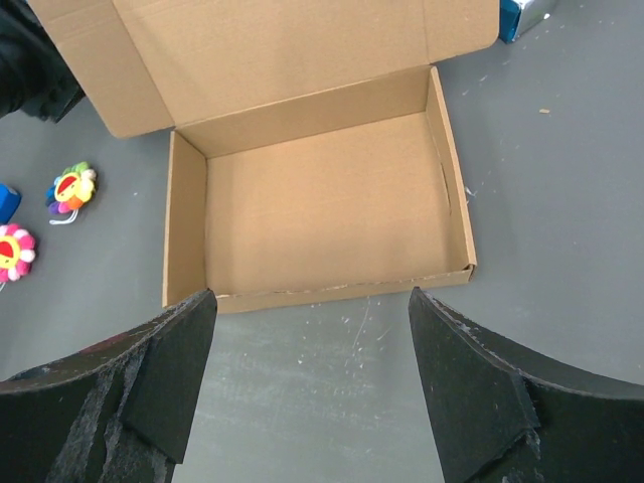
What's the distance from my viewpoint to the surface at x=329, y=280? -> 37.2 cm.
From the camera's viewpoint, is the surface at x=82, y=308 closer in than the surface at x=524, y=107? (yes/no) -> No.
Compute the norm of the vector from the surface at x=329, y=280 to the surface at x=173, y=266. -> 14.3 cm.
What distance separates the surface at x=343, y=173 from the camera? -> 40.0 cm.
The surface at x=173, y=266 is how far from the camera? -> 35.8 cm.
So is the surface at x=621, y=103 further from the camera than 53 cm, would you say? (yes/no) -> No.
